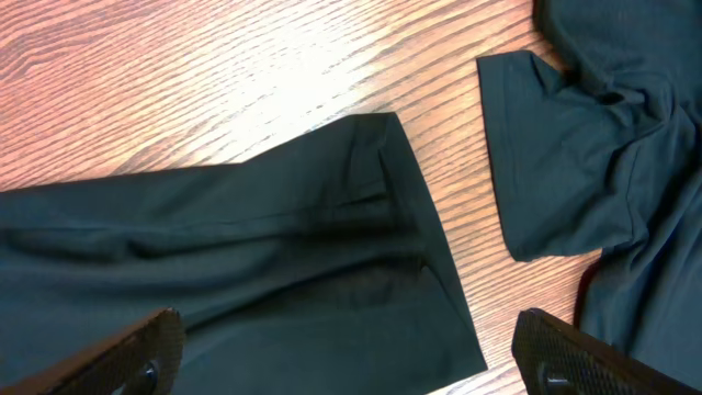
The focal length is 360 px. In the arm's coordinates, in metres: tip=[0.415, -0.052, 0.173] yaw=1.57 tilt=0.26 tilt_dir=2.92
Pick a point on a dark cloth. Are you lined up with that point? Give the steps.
Dark cloth: pixel (286, 243)
Going straight down, the gripper lands at: (335, 201)
Offset right in the picture ≈ -0.038 m
Offset up in the picture ≈ -0.032 m
Picture right, in the arm's axes = (cos(yaw), sin(yaw)) = (cos(1.57), sin(1.57)) = (0.001, 1.000)
Picture up, in the arm's axes = (-sin(yaw), cos(yaw)) = (-1.000, 0.001)
Move = offset right × picture right + offset up × picture up = -0.038 × (0.001, 1.000) + (-0.032) × (-1.000, 0.001) = (0.032, -0.038) m
Goal = tip + move = (0.415, -0.052) + (0.032, -0.038) = (0.447, -0.090) m
Length of the move = √(0.032² + (-0.038)²) = 0.050 m
Lined up (within 0.02 m)? 0.050 ≥ 0.02, so no
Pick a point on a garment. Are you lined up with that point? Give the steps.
Garment: pixel (593, 130)
Going straight down, the gripper lands at: (335, 201)
Offset right in the picture ≈ 0.194 m
Offset up in the picture ≈ 0.054 m
Picture right, in the arm's axes = (cos(yaw), sin(yaw)) = (cos(1.57), sin(1.57)) = (0.001, 1.000)
Picture up, in the arm's axes = (-sin(yaw), cos(yaw)) = (-1.000, 0.001)
Move = offset right × picture right + offset up × picture up = 0.194 × (0.001, 1.000) + 0.054 × (-1.000, 0.001) = (-0.054, 0.194) m
Goal = tip + move = (0.415, -0.052) + (-0.054, 0.194) = (0.361, 0.142) m
Length of the move = √((-0.054)² + 0.194²) = 0.201 m
Lined up (within 0.02 m)? 0.201 ≥ 0.02, so no
